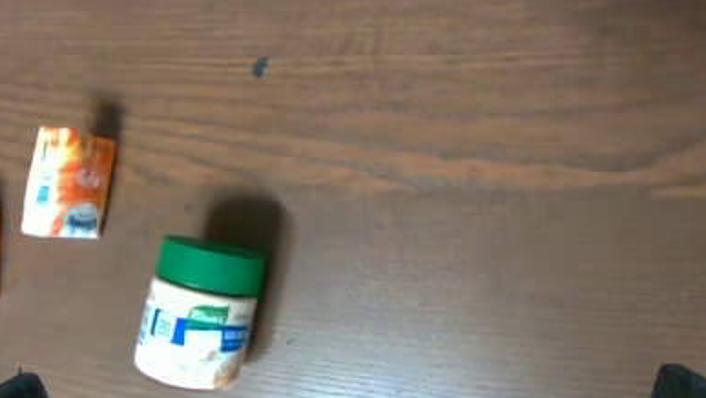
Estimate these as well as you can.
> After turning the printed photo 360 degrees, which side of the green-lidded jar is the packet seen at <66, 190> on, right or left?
left
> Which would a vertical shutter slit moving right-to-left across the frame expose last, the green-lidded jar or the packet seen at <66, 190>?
the packet
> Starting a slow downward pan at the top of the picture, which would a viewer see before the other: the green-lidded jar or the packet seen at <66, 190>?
the packet
